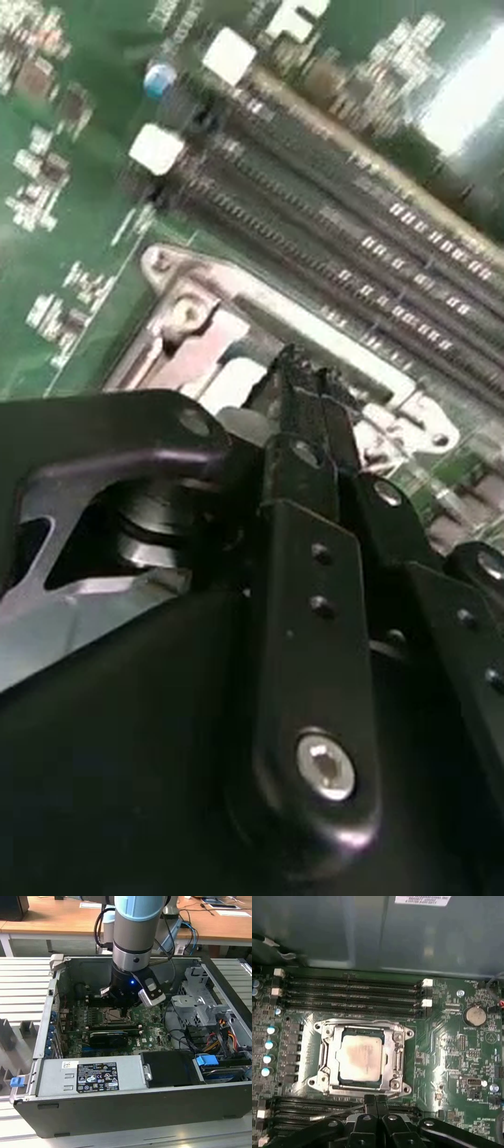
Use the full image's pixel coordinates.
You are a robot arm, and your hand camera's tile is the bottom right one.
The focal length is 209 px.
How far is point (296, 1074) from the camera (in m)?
0.207
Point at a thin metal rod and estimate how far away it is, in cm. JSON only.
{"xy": [343, 1111], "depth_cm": 19.7}
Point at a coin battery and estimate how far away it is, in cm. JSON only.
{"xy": [475, 1016], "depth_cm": 20.9}
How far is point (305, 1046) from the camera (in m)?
0.211
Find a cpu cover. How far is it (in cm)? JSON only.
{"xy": [395, 1054], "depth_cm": 20.4}
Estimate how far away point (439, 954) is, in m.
0.179
